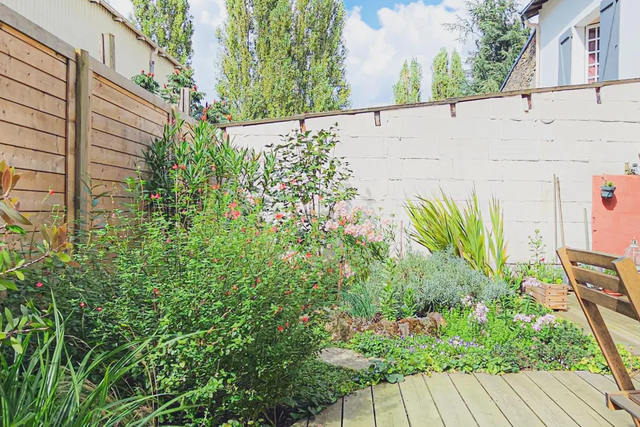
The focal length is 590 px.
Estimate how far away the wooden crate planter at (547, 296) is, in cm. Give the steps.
Edge pixels: (521, 289), (566, 299)
Physical size ≈ 42.0 cm
Size in pixels = √((566 - 521)² + (299 - 289)²) = 46 px
Depth = focal length · physical size / size in pixels = 590 · 42.0 / 46 = 538.7 cm
